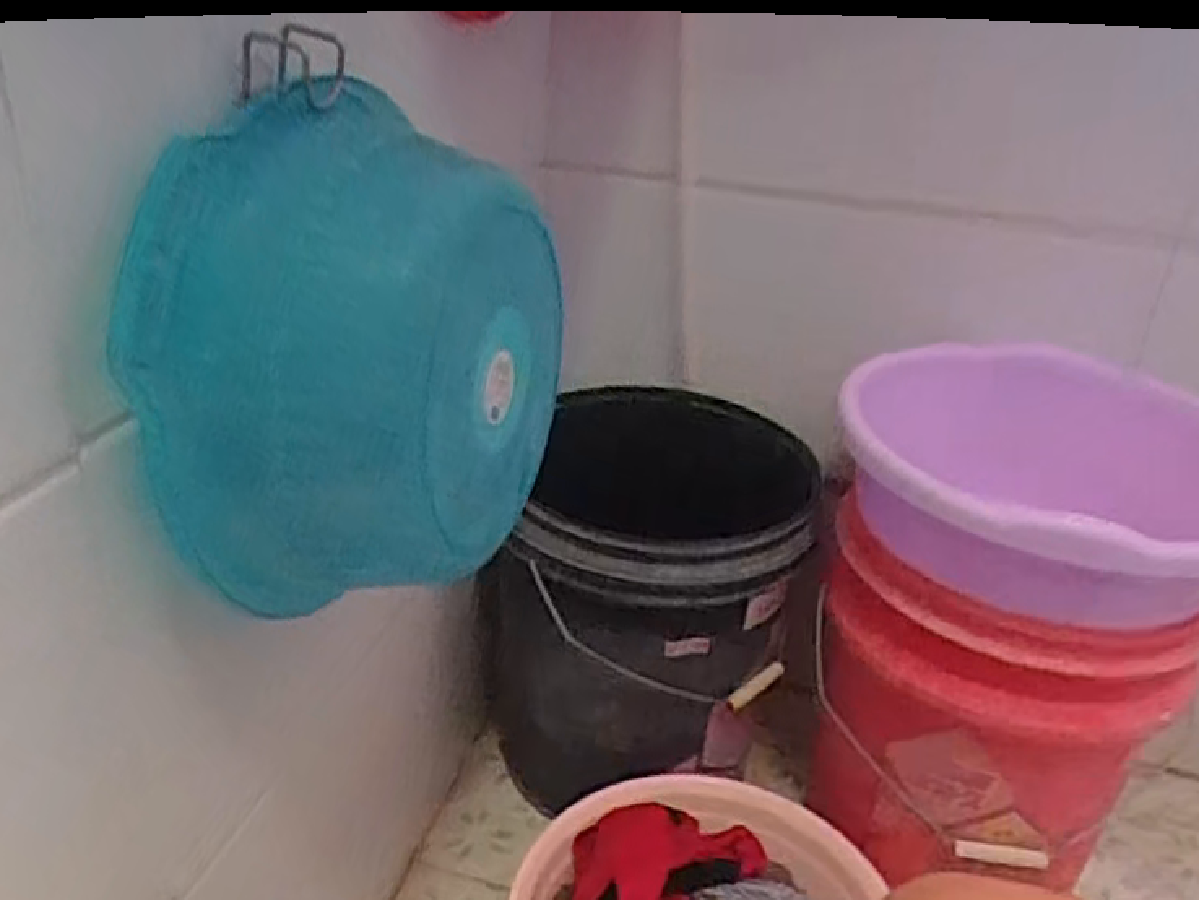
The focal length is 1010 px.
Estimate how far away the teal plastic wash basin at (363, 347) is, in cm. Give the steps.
Edges: (312, 78), (312, 612)
Physical span ≈ 27.8 cm
Apparent span = 612 − 78 = 534 px
Depth = focal length × physical span ÷ apparent span = 1010 × 27.8 ÷ 534 = 52.6 cm
